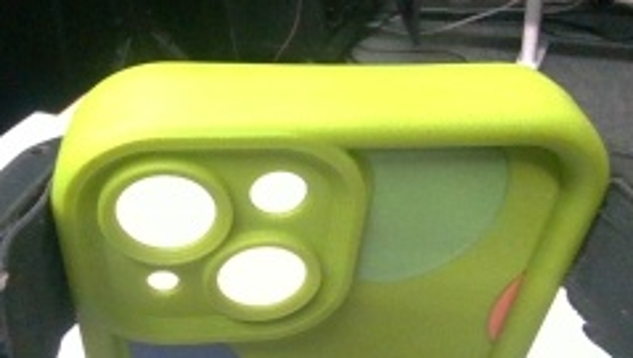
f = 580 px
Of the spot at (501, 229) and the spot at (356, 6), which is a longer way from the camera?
Looking at the spot at (501, 229) and the spot at (356, 6), the one further back is the spot at (356, 6).

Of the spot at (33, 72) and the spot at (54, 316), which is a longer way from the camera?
Looking at the spot at (33, 72) and the spot at (54, 316), the one further back is the spot at (33, 72).

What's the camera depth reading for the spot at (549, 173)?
The camera sees the spot at (549, 173) at a depth of 7.9 cm.

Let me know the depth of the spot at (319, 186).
Seen from the camera, the spot at (319, 186) lies at a depth of 7.4 cm.

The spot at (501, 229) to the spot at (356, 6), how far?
The distance from the spot at (501, 229) to the spot at (356, 6) is 195.0 cm.

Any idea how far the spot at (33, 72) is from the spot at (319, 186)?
A string stretched from the spot at (33, 72) to the spot at (319, 186) would measure 148.0 cm.

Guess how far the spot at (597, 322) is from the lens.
The picture puts the spot at (597, 322) at a depth of 8.9 cm.

